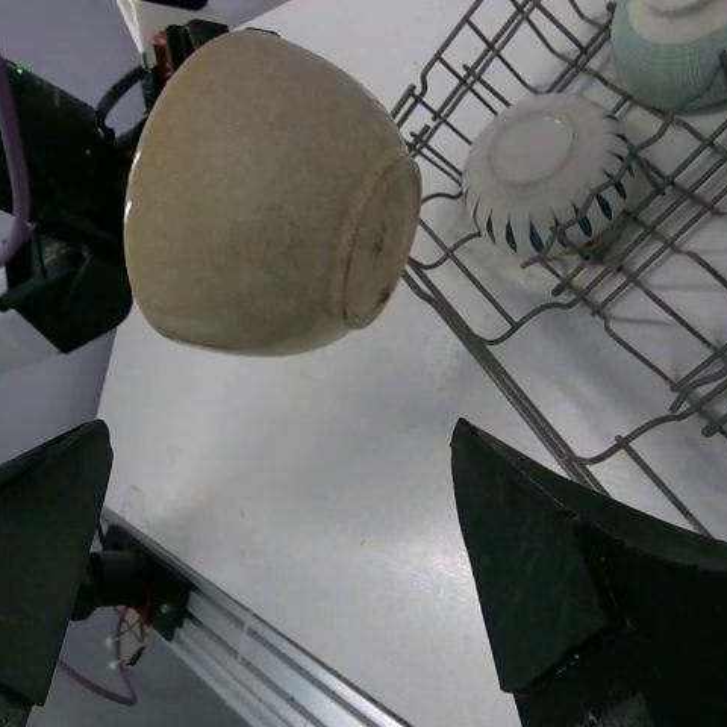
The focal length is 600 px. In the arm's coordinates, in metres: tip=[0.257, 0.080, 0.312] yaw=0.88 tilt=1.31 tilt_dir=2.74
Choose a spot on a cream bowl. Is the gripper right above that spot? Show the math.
Cream bowl: pixel (259, 199)
Going straight down, the gripper lands at: (668, 499)
Gap right in the image ≈ -0.004 m
Gap up in the image ≈ 0.067 m
Image right, in the arm's axes = (cos(yaw), sin(yaw)) = (cos(0.88), sin(0.88)) = (0.637, 0.771)
Image up, in the arm's axes = (-sin(yaw), cos(yaw)) = (-0.771, 0.637)
Move = gap right * image right + gap up * image up = -0.004 * (0.637, 0.771) + 0.067 * (-0.771, 0.637) = (-0.054, 0.040) m
Target = tip + move = (0.257, 0.080) + (-0.054, 0.040) = (0.203, 0.120) m
Length of the move = sqrt((-0.054)^2 + 0.040^2) = 0.067 m
Lined up (within 0.02 m)? 0.067 >= 0.02, so no
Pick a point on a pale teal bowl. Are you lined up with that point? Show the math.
Pale teal bowl: pixel (697, 46)
Going straight down, the gripper lands at: (668, 499)
Gap right in the image ≈ 0.071 m
Gap up in the image ≈ 0.247 m
Image right, in the arm's axes = (cos(yaw), sin(yaw)) = (cos(0.88), sin(0.88)) = (0.637, 0.771)
Image up, in the arm's axes = (-sin(yaw), cos(yaw)) = (-0.771, 0.637)
Move = gap right * image right + gap up * image up = 0.071 * (0.637, 0.771) + 0.247 * (-0.771, 0.637) = (-0.145, 0.212) m
Target = tip + move = (0.257, 0.080) + (-0.145, 0.212) = (0.112, 0.292) m
Length of the move = sqrt((-0.145)^2 + 0.212^2) = 0.257 m
Lined up (within 0.02 m)? 0.257 >= 0.02, so no
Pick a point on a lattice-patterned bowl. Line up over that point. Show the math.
Lattice-patterned bowl: pixel (546, 168)
Going straight down, the gripper lands at: (668, 499)
Gap right in the image ≈ -0.015 m
Gap up in the image ≈ 0.199 m
Image right, in the arm's axes = (cos(yaw), sin(yaw)) = (cos(0.88), sin(0.88)) = (0.637, 0.771)
Image up, in the arm's axes = (-sin(yaw), cos(yaw)) = (-0.771, 0.637)
Move = gap right * image right + gap up * image up = -0.015 * (0.637, 0.771) + 0.199 * (-0.771, 0.637) = (-0.163, 0.115) m
Target = tip + move = (0.257, 0.080) + (-0.163, 0.115) = (0.094, 0.195) m
Length of the move = sqrt((-0.163)^2 + 0.115^2) = 0.199 m
Lined up before the move (within 0.02 m)? 0.199 >= 0.02, so no
